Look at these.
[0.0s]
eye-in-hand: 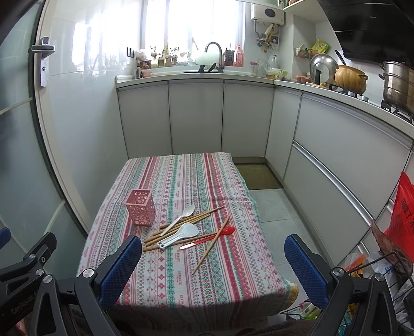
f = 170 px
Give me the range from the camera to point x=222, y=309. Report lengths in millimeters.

328

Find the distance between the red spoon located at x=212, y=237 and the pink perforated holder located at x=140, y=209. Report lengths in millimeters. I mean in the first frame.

241

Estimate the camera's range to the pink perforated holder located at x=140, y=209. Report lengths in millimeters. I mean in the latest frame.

489

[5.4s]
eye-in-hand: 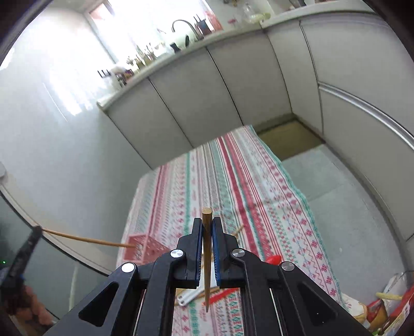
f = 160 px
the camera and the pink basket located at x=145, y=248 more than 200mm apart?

Yes

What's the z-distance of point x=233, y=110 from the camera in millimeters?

1004

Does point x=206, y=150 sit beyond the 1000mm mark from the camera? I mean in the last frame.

No

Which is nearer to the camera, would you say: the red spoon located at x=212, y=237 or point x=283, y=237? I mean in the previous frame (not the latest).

red spoon located at x=212, y=237

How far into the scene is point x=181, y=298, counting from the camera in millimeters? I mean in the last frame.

294

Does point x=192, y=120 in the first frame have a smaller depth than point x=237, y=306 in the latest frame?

No

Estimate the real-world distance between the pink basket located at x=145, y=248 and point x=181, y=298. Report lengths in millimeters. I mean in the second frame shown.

145

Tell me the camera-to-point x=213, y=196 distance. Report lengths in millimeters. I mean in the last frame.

479

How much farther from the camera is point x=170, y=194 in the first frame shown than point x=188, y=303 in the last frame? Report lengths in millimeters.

404

